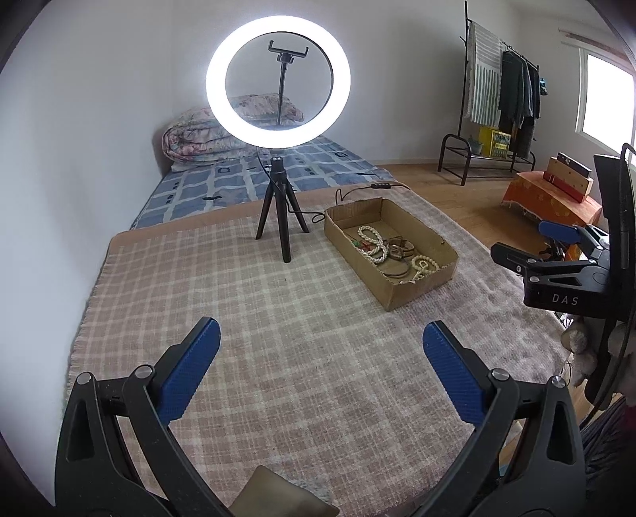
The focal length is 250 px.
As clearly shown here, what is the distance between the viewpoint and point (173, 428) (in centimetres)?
21.6

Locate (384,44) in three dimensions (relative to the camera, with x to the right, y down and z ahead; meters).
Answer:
(0.507, -1.615, 1.356)

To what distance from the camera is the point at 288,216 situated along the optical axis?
633 mm

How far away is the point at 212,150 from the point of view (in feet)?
3.532

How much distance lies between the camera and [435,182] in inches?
68.05

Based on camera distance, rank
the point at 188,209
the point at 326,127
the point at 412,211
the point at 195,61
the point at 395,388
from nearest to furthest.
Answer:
the point at 395,388
the point at 326,127
the point at 412,211
the point at 188,209
the point at 195,61

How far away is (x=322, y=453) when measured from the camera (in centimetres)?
21.4

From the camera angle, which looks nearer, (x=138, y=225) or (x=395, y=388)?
(x=395, y=388)

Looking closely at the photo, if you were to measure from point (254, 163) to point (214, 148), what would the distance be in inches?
9.65

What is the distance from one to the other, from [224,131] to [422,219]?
3.321ft

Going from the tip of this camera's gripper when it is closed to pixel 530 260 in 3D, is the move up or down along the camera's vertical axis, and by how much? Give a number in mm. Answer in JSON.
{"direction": "up", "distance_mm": 28}

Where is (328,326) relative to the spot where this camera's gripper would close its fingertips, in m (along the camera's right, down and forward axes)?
(0.014, 0.080, 0.233)

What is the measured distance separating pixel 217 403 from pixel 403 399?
245 mm

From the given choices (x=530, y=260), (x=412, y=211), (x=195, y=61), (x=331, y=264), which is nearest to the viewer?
(x=530, y=260)

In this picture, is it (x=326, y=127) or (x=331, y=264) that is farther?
(x=331, y=264)

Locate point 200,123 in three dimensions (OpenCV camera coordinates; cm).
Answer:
(-57.0, -61.7, 96.4)

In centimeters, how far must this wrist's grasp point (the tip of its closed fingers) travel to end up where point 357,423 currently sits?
21.4

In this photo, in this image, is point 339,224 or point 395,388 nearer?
point 395,388

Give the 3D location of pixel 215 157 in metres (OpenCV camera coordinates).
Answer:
(-0.529, -0.480, 1.108)

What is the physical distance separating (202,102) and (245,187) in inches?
39.54

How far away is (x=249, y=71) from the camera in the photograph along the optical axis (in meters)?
1.268

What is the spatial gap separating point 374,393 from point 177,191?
0.995 metres

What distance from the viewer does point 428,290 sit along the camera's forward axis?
405mm

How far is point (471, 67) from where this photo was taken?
125.4 centimetres

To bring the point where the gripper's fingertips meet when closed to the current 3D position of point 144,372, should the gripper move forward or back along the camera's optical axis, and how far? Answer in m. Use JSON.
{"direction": "back", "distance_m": 0.068}

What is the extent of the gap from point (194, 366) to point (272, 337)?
0.909 ft

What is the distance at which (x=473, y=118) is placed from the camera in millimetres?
1518
